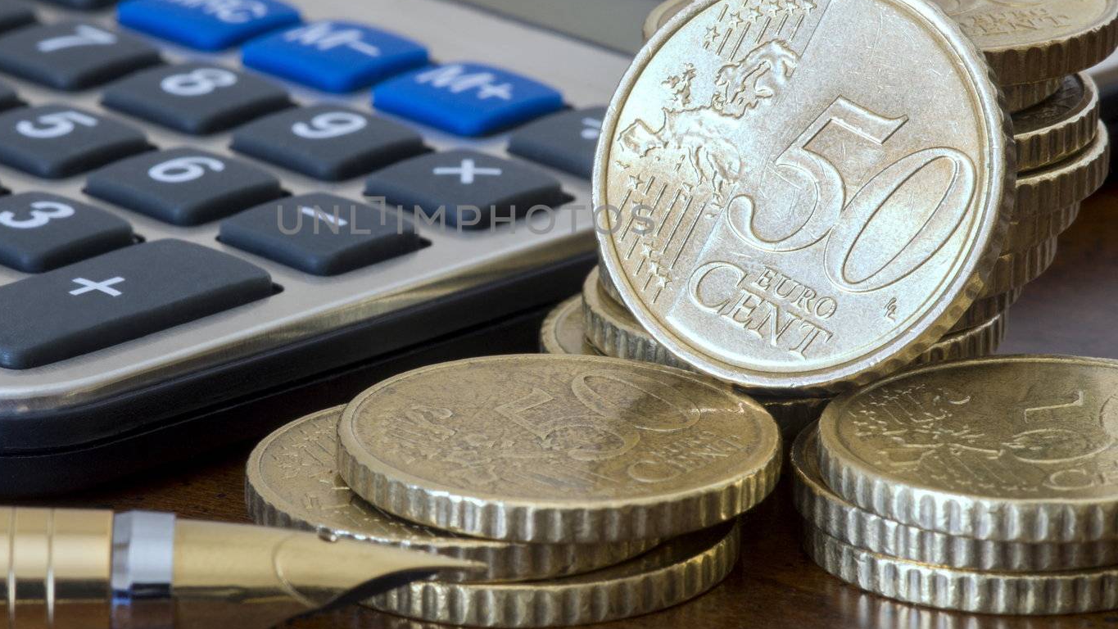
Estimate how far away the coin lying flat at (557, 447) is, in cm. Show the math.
Endpoints: (338, 447), (780, 447)
True size ≈ 2.4 cm
Apparent size = 780 - 338 = 442 px
Focal length ≈ 5350 px
Depth = focal length · true size / apparent size = 5350 · 2.4 / 442 = 29.0 cm
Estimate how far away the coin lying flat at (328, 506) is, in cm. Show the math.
Endpoints: (254, 447), (644, 553)
True size ≈ 2.2 cm
Apparent size = √((644 - 254)² + (553 - 447)²) = 404 px
Depth = focal length · true size / apparent size = 5350 · 2.2 / 404 = 29.1 cm
